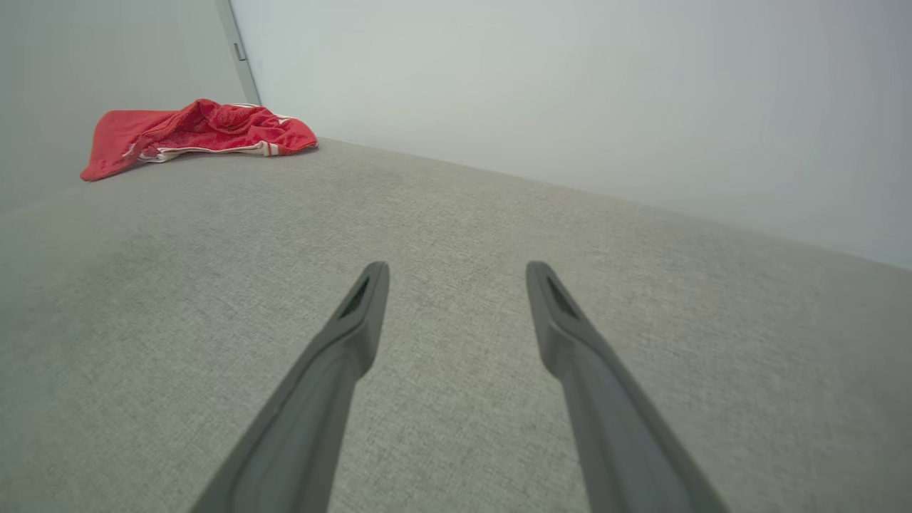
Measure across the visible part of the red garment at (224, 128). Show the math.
Actual size: about 27.4 cm
Edges: (92, 147), (297, 119)
Size in the image = sqrt((297 - 92)^2 + (147 - 119)^2) = 207 px
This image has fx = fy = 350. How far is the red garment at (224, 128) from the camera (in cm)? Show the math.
Depth = focal length * actual size / size in the image = 350 * 27.4 / 207 = 46.3 cm
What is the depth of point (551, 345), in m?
0.085
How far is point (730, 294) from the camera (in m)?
0.243
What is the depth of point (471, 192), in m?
0.376
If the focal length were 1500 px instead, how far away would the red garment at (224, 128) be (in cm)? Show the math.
Depth = focal length * actual size / size in the image = 1500 * 27.4 / 207 = 198.6 cm
